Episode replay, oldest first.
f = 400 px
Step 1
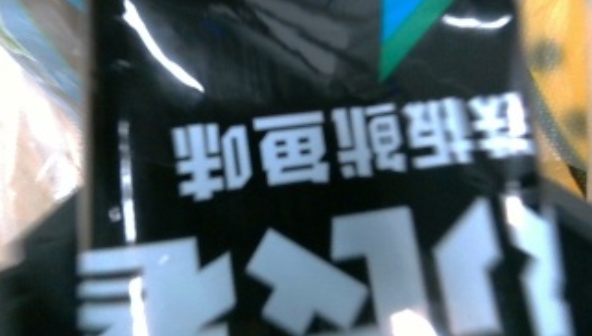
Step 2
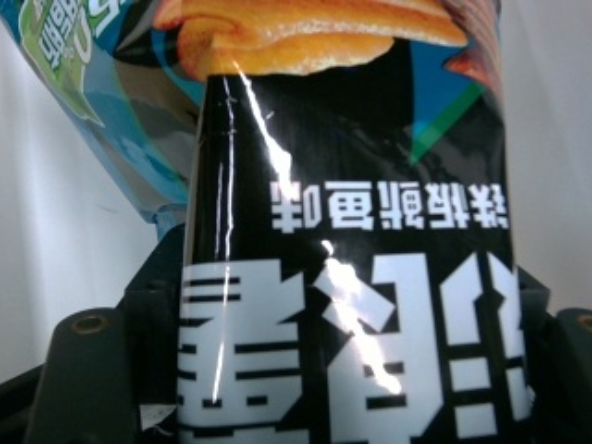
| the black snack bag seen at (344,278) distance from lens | 6.2 centimetres |
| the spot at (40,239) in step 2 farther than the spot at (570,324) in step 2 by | 7.2 centimetres |
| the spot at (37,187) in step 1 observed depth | 12.8 centimetres |
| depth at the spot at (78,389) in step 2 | 5.6 centimetres |
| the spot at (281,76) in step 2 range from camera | 6.2 centimetres |
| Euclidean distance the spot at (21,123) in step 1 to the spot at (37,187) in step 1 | 2.2 centimetres |
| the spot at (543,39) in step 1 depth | 13.6 centimetres |
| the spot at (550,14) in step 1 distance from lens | 13.5 centimetres |
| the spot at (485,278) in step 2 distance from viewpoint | 6.5 centimetres |
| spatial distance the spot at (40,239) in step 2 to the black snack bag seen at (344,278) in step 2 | 13.1 centimetres |
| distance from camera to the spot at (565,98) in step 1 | 13.1 centimetres |
